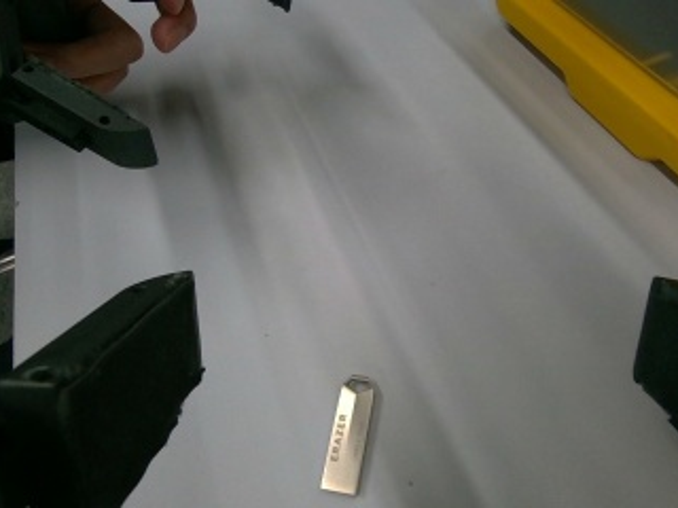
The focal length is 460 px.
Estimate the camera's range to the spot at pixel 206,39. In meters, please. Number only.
0.310

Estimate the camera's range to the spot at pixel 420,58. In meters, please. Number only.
0.256

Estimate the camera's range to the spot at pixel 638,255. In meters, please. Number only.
0.170

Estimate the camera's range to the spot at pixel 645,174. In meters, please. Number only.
0.187

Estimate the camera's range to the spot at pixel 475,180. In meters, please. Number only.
0.205

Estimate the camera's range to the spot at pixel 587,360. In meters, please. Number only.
0.155

